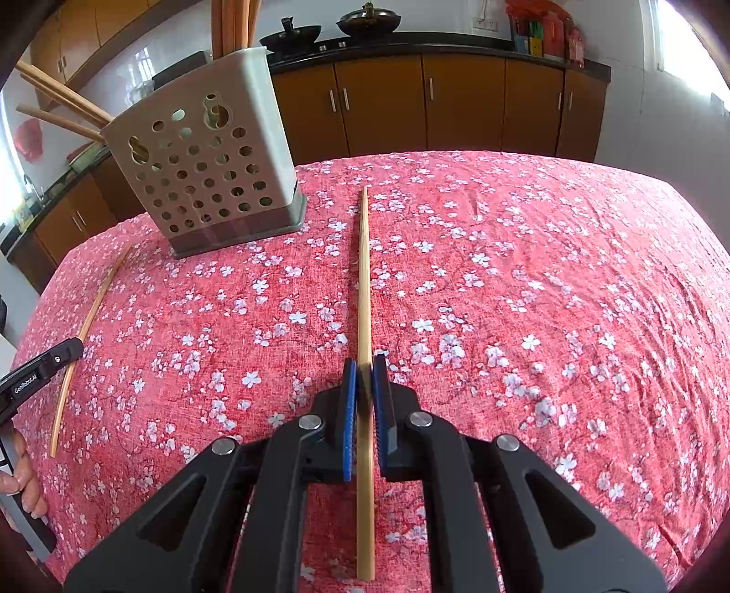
Point (422,103) and point (374,261): which is further from the camera?
point (422,103)
Point (549,136) and point (357,205): which is further from the camera?
point (549,136)
Point (365,119) and point (306,248): which is further from the camera?
point (365,119)
If you measured straight from point (357,205) to point (365,119) with a ruler, what would you get (cm)? Just the number.
113.5
So how far away from us is point (317,193) in this picture (cm)? Just the number.
25.0
